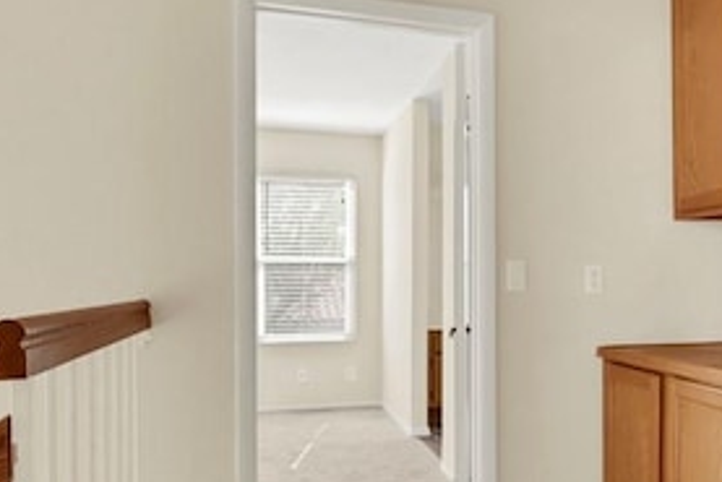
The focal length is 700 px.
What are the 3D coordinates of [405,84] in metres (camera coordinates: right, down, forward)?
(0.35, -1.08, 5.00)

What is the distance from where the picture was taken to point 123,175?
2.44 metres

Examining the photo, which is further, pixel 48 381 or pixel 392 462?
pixel 392 462

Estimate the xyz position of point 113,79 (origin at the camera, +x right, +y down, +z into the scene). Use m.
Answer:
(-0.76, -0.51, 2.45)

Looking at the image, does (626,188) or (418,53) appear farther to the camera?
(418,53)

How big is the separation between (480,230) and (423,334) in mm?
2921

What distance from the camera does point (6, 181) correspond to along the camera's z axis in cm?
239

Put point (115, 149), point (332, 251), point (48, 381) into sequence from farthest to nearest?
point (332, 251)
point (115, 149)
point (48, 381)

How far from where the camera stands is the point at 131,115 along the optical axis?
245cm

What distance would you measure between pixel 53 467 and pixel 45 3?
153 centimetres

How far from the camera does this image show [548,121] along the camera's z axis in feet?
8.71

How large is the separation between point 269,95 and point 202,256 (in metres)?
3.12

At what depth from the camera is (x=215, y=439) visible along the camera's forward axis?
2.43 metres

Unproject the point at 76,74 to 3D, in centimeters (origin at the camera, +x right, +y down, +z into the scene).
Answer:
(-86, -51, 244)

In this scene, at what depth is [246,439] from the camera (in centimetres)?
243

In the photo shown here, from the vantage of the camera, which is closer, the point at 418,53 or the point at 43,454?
the point at 43,454

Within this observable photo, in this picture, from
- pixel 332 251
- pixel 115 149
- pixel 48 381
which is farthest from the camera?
pixel 332 251

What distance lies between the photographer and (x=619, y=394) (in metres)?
2.51

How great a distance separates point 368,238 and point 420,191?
5.07ft

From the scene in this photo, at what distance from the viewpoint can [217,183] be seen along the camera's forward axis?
2477mm

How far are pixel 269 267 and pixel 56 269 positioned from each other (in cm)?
415

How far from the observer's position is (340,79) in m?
4.88

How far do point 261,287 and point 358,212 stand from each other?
112 centimetres
